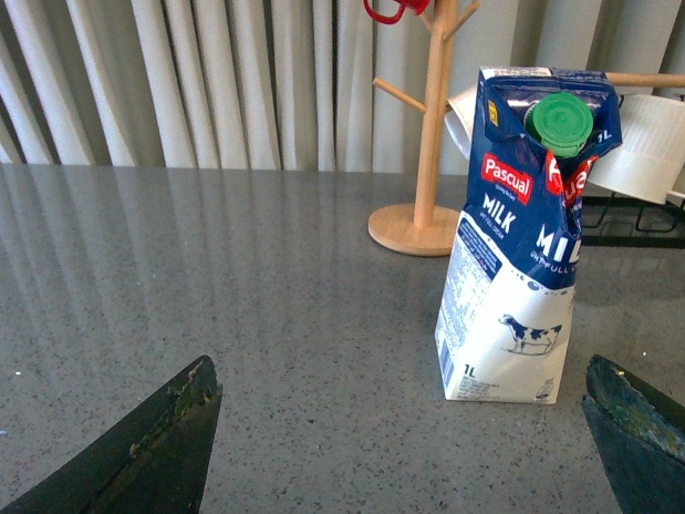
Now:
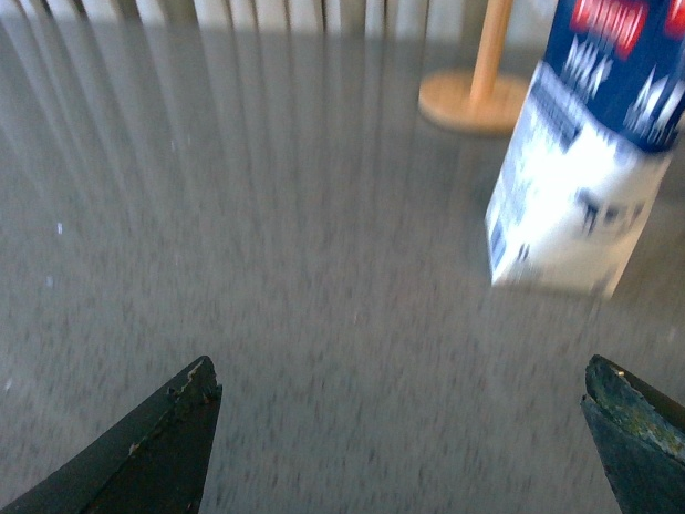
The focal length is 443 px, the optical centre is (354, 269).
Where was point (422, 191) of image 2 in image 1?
[375, 314]
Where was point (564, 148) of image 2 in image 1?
[490, 279]
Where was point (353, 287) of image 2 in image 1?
[314, 415]
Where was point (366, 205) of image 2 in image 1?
[324, 331]
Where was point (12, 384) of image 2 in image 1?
out of view
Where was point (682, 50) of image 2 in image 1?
[560, 206]
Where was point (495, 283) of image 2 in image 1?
[448, 399]
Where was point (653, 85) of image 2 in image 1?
[546, 233]
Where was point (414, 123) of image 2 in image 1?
[365, 250]
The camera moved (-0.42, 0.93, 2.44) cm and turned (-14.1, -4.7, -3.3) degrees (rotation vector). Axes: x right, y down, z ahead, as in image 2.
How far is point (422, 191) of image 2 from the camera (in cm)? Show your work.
Same point in image 1: (375, 314)
Lens distortion: small
Corrected for the turn = (375, 314) rotated by (14.1, 4.7, 3.3) degrees = (413, 207)
Shift in y = 207 − 191 = 16 px
Pixels from centre = 207 − 269 = -62 px
Depth = (focal length × move down − pixels from centre × move ahead) ÷ shift = (443 × 0.93 − (-62) × 2.44) ÷ 16 = (411.99 − (-151.28)) ÷ 16 = 563.27 ÷ 16 = 35.2 cm
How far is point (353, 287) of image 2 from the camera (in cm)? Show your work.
Same point in image 1: (314, 415)
Lens distortion: small
Corrected for the turn = (314, 415) rotated by (14.1, 4.7, 3.3) degrees = (347, 299)
Shift in y = 299 − 287 = 12 px
Pixels from centre = 299 − 269 = 30 px
Depth = (focal length × move down − pixels from centre × move ahead) ÷ shift = (443 × 0.93 − 30 × 2.44) ÷ 12 = (411.99 − 73.2) ÷ 12 = 338.79 ÷ 12 = 28.2 cm
